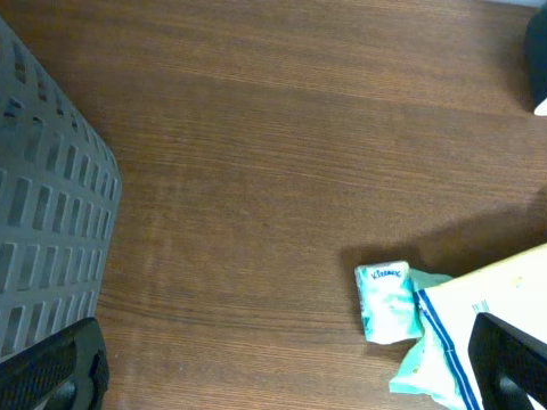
(1) Estimate how far the grey perforated plastic bin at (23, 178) sits to the left or right of the gripper tips. [metres] Round it.
Solution: About 0.15 metres left.
(2) How far forward, along the gripper's axis, is the grey perforated plastic bin from the tips of the jaws (metres)? Round it.
Solution: 0.12 metres from the fingertips.
